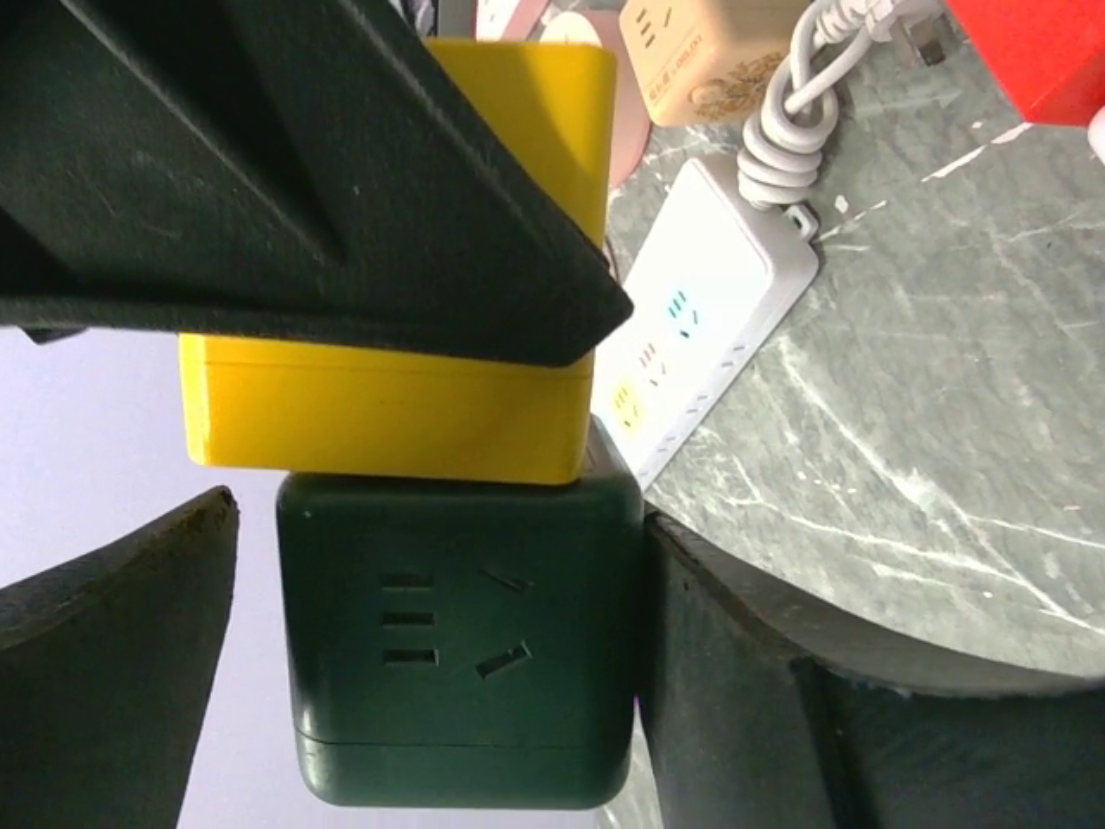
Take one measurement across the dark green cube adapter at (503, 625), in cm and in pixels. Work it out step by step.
Real size ≈ 5.4 cm
Edge pixels: (289, 643), (638, 615)
Size in pixels = sqrt((638 - 289)^2 + (643 - 615)^2) = 350 px
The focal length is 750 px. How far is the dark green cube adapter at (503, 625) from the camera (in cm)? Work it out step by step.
Depth = focal length * real size / size in pixels = 750 * 5.4 / 350 = 11.6 cm
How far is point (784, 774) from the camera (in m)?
0.07
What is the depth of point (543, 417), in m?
0.10
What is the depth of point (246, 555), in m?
0.64
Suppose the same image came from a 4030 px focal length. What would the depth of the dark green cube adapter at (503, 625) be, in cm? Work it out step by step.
Depth = focal length * real size / size in pixels = 4030 * 5.4 / 350 = 62.2 cm
